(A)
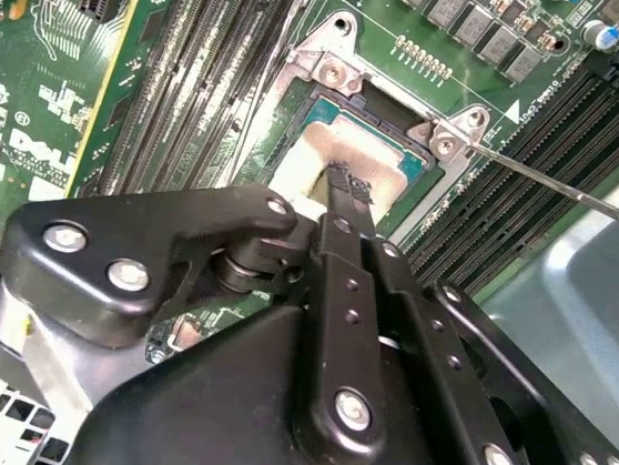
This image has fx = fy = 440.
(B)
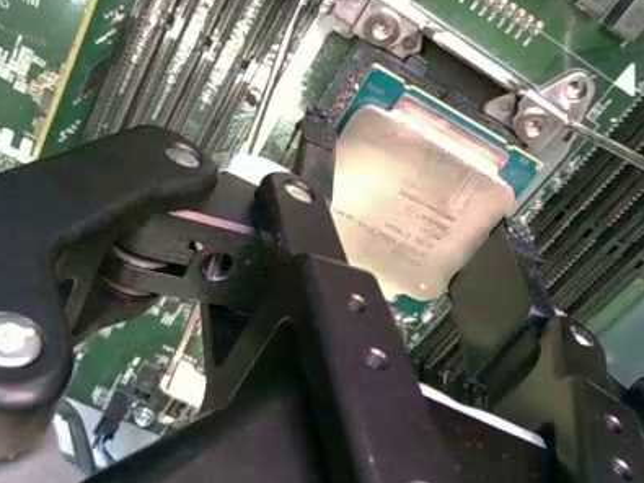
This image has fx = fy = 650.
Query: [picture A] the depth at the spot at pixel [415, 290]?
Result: 11.4 cm.
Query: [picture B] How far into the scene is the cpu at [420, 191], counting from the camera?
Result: 14.4 cm.
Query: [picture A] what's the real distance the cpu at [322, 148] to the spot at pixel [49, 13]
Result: 9.8 cm.
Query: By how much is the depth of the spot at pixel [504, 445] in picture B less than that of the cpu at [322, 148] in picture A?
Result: 6.6 cm.
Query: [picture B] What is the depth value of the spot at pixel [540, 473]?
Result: 8.5 cm.
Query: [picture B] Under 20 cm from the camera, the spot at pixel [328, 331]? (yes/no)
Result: Yes.
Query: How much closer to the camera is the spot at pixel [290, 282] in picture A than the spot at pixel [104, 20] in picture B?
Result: 2.9 cm.
